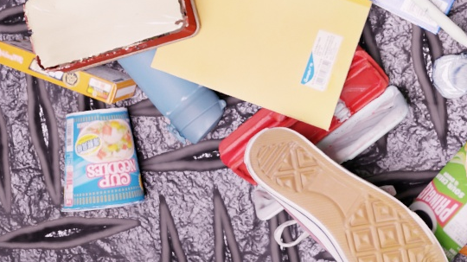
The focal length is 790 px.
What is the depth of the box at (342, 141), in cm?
85.2
